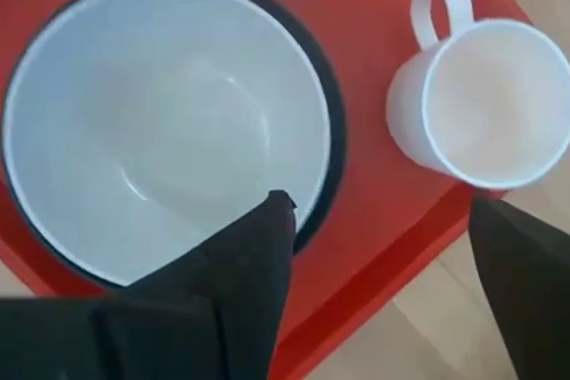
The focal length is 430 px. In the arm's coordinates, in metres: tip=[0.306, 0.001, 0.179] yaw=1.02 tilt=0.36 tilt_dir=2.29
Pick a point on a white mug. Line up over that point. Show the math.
White mug: at (499, 102)
Spot straight below the gripper: (335, 174)
Offset right in the picture ≈ 0.097 m
Offset up in the picture ≈ 0.039 m
Picture right, in the arm's axes = (cos(yaw), sin(yaw)) = (cos(1.02), sin(1.02)) = (0.523, 0.852)
Picture up, in the arm's axes = (-sin(yaw), cos(yaw)) = (-0.852, 0.523)
Move = offset right × picture right + offset up × picture up = 0.097 × (0.523, 0.852) + 0.039 × (-0.852, 0.523) = (0.018, 0.103) m
Goal = tip + move = (0.306, 0.001) + (0.018, 0.103) = (0.324, 0.104) m
Length of the move = √(0.018² + 0.103²) = 0.105 m
Lined up to begin with (within 0.02 m)? 0.105 ≥ 0.02, so no
